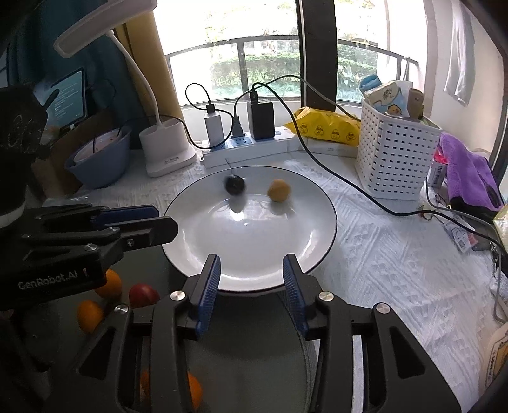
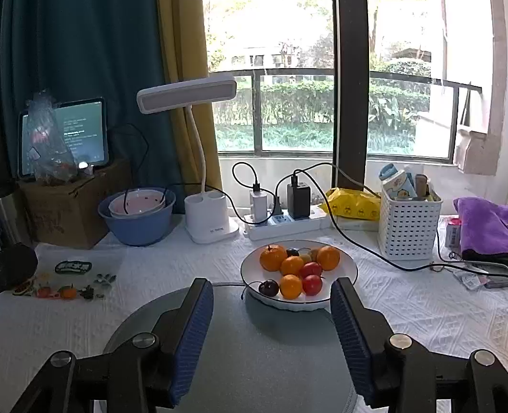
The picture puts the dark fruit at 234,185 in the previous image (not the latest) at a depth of 23.6 centimeters.
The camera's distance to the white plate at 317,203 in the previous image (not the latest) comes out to 20.5 centimeters.
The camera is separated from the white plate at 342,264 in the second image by 46.0 centimeters.
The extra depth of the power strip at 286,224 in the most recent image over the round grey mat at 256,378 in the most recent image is 30.2 centimeters.
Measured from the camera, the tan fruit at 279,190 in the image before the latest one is 22.3 centimeters away.
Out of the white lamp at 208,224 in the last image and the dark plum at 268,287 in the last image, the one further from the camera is the white lamp.
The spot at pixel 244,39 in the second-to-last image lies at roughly 123.1 centimeters from the camera.
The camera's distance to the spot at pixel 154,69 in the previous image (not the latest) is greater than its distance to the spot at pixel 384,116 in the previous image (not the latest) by 10.8 centimeters.
